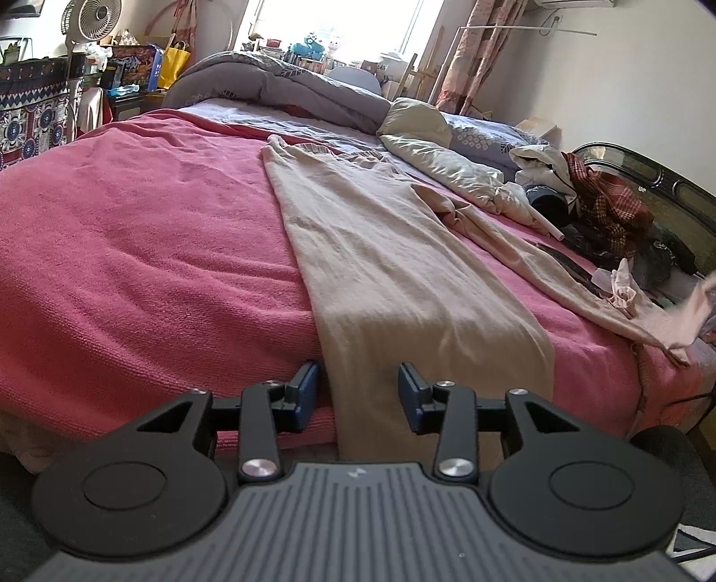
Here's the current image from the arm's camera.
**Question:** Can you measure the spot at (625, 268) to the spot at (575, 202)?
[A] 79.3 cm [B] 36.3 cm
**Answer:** [B]

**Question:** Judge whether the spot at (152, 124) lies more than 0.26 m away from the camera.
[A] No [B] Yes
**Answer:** [B]

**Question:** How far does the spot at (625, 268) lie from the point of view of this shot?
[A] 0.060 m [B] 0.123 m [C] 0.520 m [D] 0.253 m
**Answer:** [C]

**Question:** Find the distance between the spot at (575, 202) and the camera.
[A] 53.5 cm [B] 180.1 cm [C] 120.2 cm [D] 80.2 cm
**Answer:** [D]

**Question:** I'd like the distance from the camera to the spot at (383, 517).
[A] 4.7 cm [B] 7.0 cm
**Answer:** [A]

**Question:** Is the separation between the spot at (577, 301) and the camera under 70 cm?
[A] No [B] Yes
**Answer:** [B]

